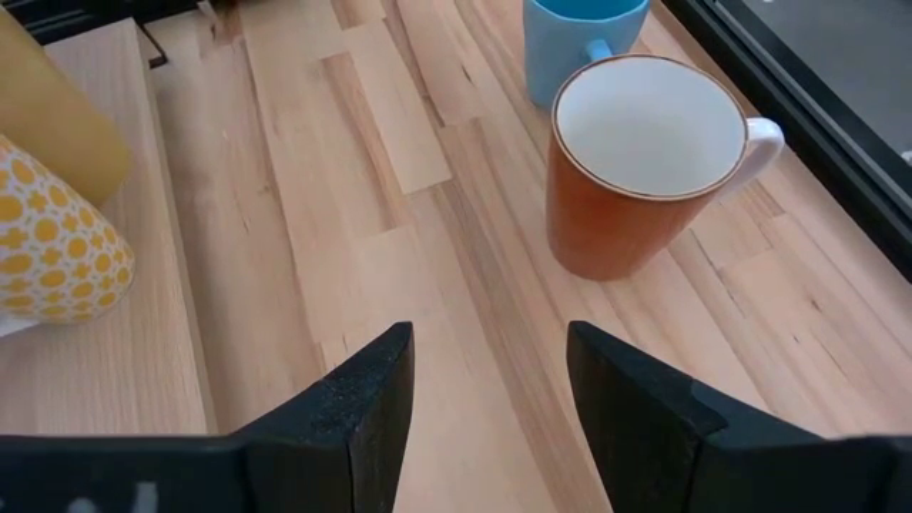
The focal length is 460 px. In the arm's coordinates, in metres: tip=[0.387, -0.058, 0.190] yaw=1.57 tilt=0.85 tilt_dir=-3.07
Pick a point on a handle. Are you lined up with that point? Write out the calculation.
Handle: pixel (764, 133)
Going straight down, the gripper lands at: (503, 439)
Gap right in the image ≈ 0.144 m
Gap up in the image ≈ 0.137 m
Image right, in the arm's axes = (cos(yaw), sin(yaw)) = (cos(1.57), sin(1.57)) = (0.001, 1.000)
Image up, in the arm's axes = (-sin(yaw), cos(yaw)) = (-1.000, 0.001)
Move = gap right × image right + gap up × image up = 0.144 × (0.001, 1.000) + 0.137 × (-1.000, 0.001) = (-0.137, 0.144) m
New position = tip + move = (0.387, -0.058) + (-0.137, 0.144) = (0.250, 0.086) m
Distance to move = √((-0.137)² + 0.144²) = 0.199 m
Lined up (within 0.02 m)? 0.199 ≥ 0.02, so no
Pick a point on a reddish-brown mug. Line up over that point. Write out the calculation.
Reddish-brown mug: pixel (660, 147)
Going straight down, the gripper lands at: (503, 439)
Gap right in the image ≈ 0.082 m
Gap up in the image ≈ 0.119 m
Image right, in the arm's axes = (cos(yaw), sin(yaw)) = (cos(1.57), sin(1.57)) = (0.001, 1.000)
Image up, in the arm's axes = (-sin(yaw), cos(yaw)) = (-1.000, 0.001)
Move = gap right × image right + gap up × image up = 0.082 × (0.001, 1.000) + 0.119 × (-1.000, 0.001) = (-0.119, 0.082) m
New position = tip + move = (0.387, -0.058) + (-0.119, 0.082) = (0.268, 0.024) m
Distance to move = √((-0.119)² + 0.082²) = 0.145 m
Lined up before the move (within 0.02 m)? 0.145 ≥ 0.02, so no
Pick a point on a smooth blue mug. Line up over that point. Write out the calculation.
Smooth blue mug: pixel (580, 30)
Going straight down, the gripper lands at: (503, 439)
Gap right in the image ≈ 0.062 m
Gap up in the image ≈ 0.238 m
Image right, in the arm's axes = (cos(yaw), sin(yaw)) = (cos(1.57), sin(1.57)) = (0.001, 1.000)
Image up, in the arm's axes = (-sin(yaw), cos(yaw)) = (-1.000, 0.001)
Move = gap right × image right + gap up × image up = 0.062 × (0.001, 1.000) + 0.238 × (-1.000, 0.001) = (-0.238, 0.062) m
New position = tip + move = (0.387, -0.058) + (-0.238, 0.062) = (0.149, 0.004) m
Distance to move = √((-0.238)² + 0.062²) = 0.246 m
Lined up before the move (within 0.02 m)? 0.246 ≥ 0.02, so no
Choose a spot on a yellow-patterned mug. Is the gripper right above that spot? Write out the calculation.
Yellow-patterned mug: pixel (64, 250)
Going straight down, the gripper lands at: (503, 439)
Gap right in the image ≈ -0.227 m
Gap up in the image ≈ 0.083 m
Image right, in the arm's axes = (cos(yaw), sin(yaw)) = (cos(1.57), sin(1.57)) = (0.001, 1.000)
Image up, in the arm's axes = (-sin(yaw), cos(yaw)) = (-1.000, 0.001)
Move = gap right × image right + gap up × image up = -0.227 × (0.001, 1.000) + 0.083 × (-1.000, 0.001) = (-0.083, -0.227) m
New position = tip + move = (0.387, -0.058) + (-0.083, -0.227) = (0.304, -0.285) m
Distance to move = √((-0.083)² + (-0.227)²) = 0.242 m
Lined up (within 0.02 m)? 0.242 ≥ 0.02, so no
